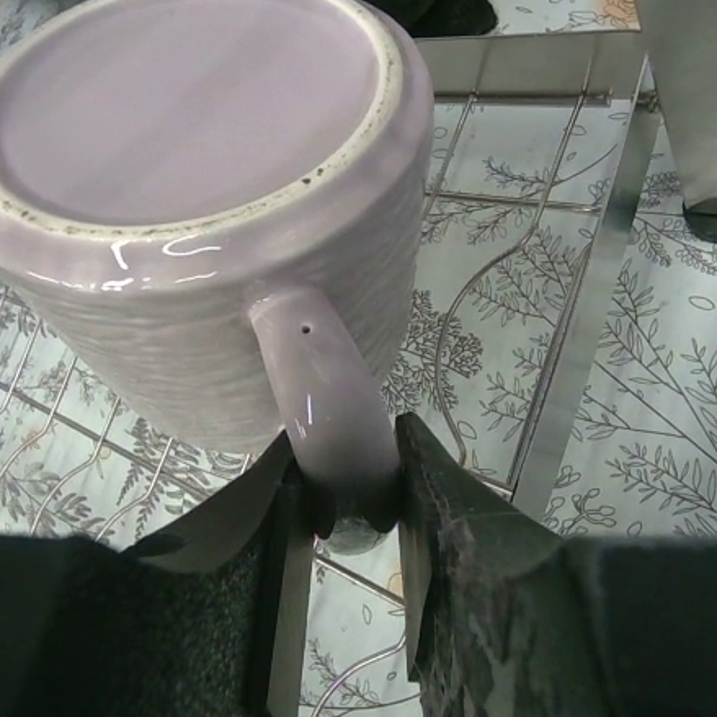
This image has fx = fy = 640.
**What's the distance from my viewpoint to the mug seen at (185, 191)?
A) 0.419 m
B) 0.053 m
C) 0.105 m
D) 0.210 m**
C)

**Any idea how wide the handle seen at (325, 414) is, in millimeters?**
17 mm.

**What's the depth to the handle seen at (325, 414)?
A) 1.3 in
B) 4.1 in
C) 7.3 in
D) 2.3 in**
B)

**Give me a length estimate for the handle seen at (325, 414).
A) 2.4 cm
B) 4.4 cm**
B)

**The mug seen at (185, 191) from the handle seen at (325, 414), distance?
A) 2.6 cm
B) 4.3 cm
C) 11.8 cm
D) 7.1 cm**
B)

